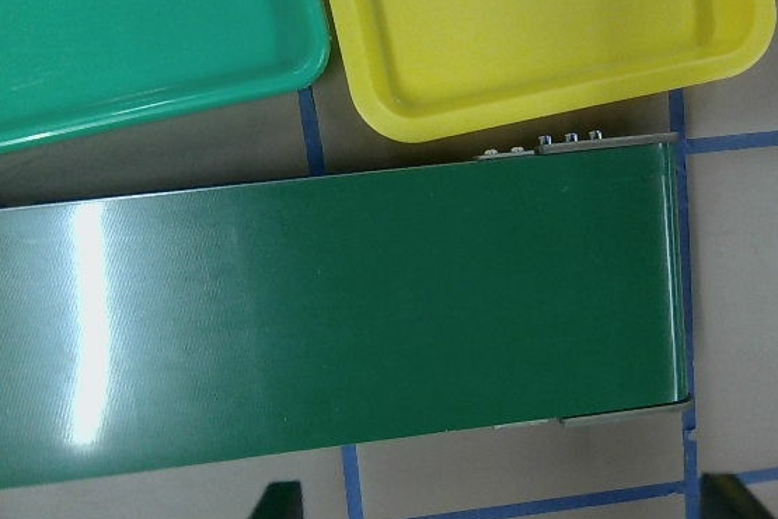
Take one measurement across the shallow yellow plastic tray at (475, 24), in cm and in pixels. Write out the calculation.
Actual size ~ 26.1 cm
Opposite edges: (337, 30), (771, 30)
Apparent size = 771 - 337 = 434 px
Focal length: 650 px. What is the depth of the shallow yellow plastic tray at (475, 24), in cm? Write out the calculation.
Depth = focal length * actual size / apparent size = 650 * 26.1 / 434 = 39.1 cm
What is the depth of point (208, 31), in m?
0.393
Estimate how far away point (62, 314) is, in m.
0.345
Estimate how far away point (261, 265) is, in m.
0.350
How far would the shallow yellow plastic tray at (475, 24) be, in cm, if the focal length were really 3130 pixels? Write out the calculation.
Depth = focal length * actual size / apparent size = 3130 * 26.1 / 434 = 188.2 cm
